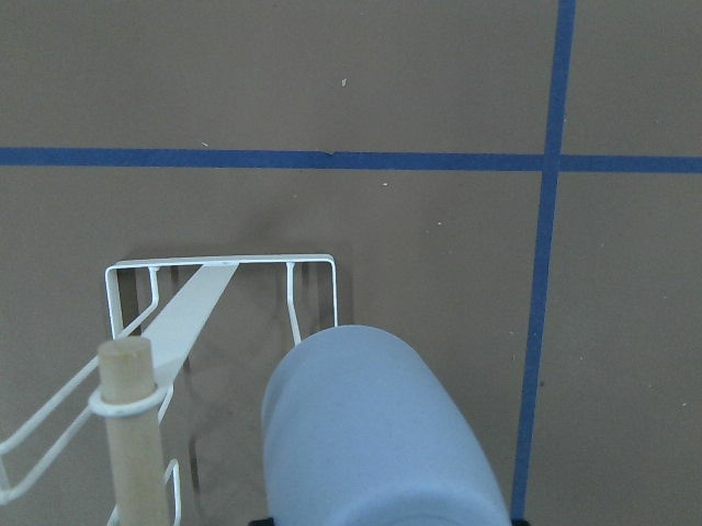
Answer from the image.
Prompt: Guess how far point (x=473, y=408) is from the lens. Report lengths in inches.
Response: 13.3 in.

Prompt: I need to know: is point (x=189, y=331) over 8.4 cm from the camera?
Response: Yes.

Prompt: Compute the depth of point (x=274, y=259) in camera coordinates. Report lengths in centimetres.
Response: 29.7 cm.

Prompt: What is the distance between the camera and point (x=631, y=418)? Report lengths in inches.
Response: 13.7 in.

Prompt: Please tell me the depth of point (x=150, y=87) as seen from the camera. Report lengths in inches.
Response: 11.0 in.

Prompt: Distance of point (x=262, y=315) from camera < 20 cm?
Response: No.

